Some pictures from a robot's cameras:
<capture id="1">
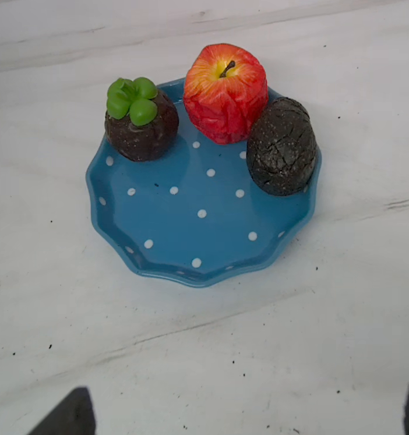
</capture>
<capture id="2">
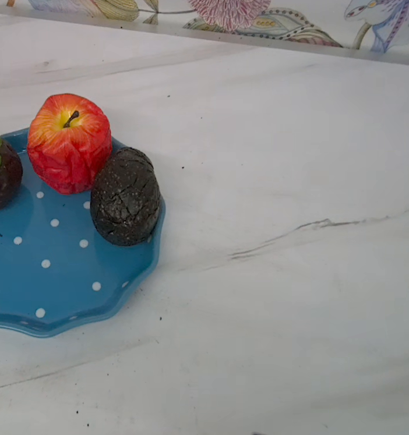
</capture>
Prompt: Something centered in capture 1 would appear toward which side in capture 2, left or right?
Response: left

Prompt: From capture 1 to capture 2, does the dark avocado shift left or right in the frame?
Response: left

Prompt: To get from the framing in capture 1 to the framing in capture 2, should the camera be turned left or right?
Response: right

